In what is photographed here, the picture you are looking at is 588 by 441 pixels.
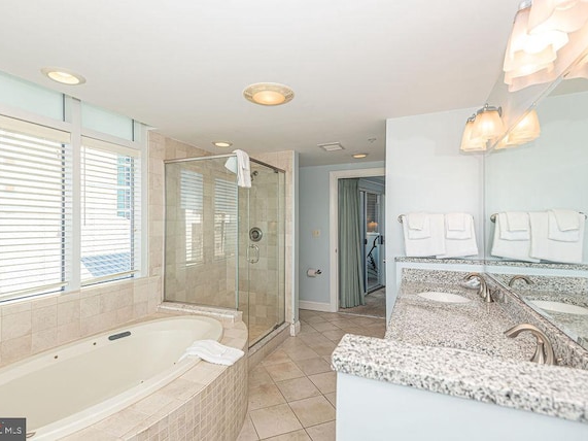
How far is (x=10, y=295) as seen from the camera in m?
1.85

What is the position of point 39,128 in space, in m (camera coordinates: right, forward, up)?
(-1.72, 2.01, 0.63)

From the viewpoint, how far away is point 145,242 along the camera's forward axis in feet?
9.39

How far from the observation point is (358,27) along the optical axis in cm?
137

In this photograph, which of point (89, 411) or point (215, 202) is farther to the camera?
point (215, 202)

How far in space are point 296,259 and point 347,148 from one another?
4.83 ft

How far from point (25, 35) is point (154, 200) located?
1703 mm

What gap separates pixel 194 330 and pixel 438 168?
7.75 feet

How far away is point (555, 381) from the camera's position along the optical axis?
2.01ft

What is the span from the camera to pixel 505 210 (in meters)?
1.77

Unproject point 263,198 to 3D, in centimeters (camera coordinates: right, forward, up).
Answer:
(-36, 345, 25)

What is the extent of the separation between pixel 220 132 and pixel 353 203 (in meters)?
2.72

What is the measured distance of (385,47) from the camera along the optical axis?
1.53m

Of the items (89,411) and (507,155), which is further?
(507,155)

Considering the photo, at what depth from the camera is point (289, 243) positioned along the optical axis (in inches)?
147

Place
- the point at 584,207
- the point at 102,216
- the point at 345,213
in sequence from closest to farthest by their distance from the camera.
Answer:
1. the point at 584,207
2. the point at 102,216
3. the point at 345,213

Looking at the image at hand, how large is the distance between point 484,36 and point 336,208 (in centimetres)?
330

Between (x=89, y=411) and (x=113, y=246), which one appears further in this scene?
(x=113, y=246)

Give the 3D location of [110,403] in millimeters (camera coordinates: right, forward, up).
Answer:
(-833, 1358, -828)

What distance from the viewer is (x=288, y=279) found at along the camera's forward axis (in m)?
3.74

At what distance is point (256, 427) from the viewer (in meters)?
2.04

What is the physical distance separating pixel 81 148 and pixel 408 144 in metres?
2.57

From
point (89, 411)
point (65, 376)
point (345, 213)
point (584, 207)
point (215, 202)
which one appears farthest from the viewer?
point (345, 213)
